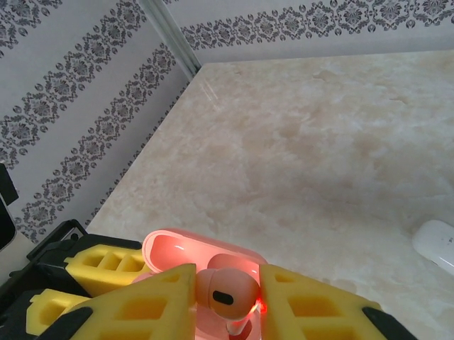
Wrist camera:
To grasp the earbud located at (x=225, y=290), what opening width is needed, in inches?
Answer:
0.8 in
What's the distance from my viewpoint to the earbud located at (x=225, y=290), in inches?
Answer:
3.4 in
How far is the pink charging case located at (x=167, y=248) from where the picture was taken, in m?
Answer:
0.127 m
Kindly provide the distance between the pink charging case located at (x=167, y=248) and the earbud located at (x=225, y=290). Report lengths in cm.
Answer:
5.0 cm
